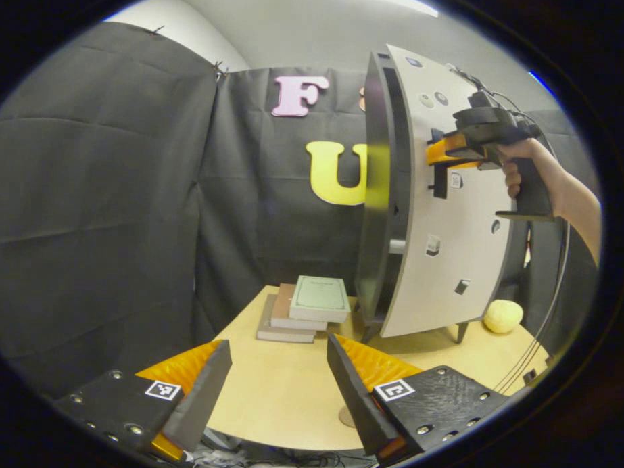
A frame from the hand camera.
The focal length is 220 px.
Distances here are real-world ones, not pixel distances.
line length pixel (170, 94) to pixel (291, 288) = 112 cm
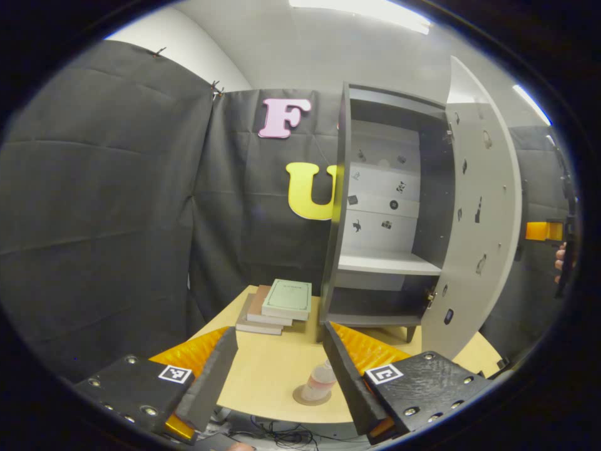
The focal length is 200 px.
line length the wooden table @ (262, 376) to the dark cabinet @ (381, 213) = 81 cm
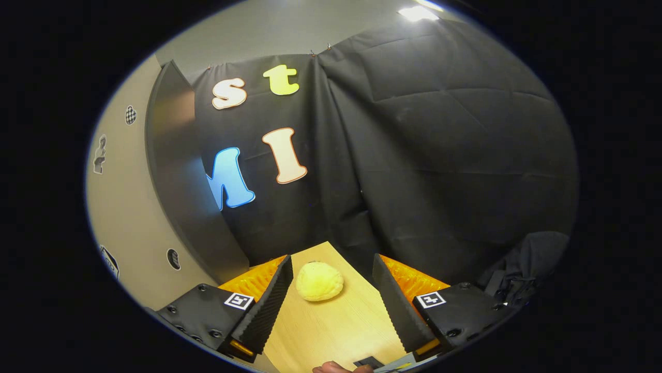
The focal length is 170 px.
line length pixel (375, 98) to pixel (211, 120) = 80 cm
